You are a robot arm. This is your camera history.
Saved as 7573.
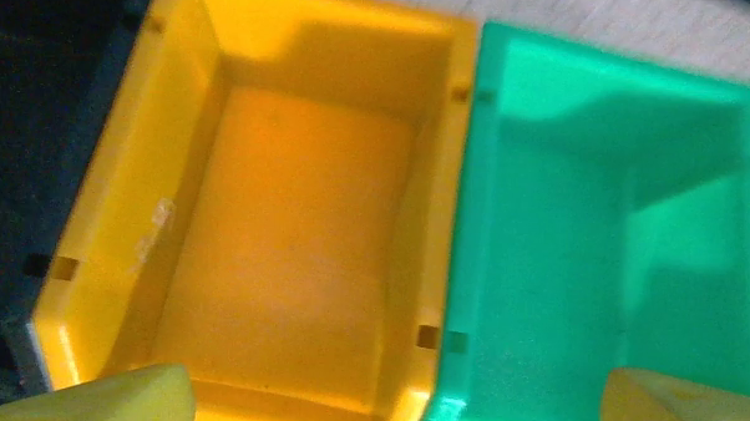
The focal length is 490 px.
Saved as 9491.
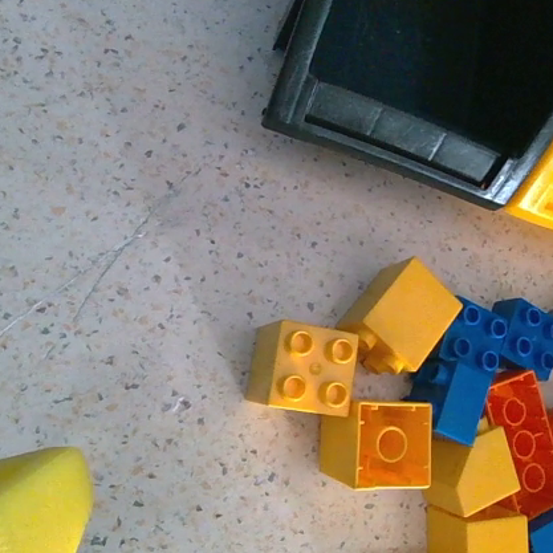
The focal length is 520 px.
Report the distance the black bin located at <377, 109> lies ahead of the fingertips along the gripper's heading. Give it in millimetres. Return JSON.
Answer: {"value_mm": 158}
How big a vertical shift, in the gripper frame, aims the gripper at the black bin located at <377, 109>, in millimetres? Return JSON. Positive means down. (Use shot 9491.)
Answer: {"down_mm": -41}
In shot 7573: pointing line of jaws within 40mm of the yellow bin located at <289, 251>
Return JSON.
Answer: {"value": false}
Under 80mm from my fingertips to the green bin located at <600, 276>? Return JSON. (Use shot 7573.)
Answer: {"value": false}
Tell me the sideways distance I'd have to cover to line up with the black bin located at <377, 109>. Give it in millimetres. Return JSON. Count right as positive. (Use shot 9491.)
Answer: {"right_mm": 13}
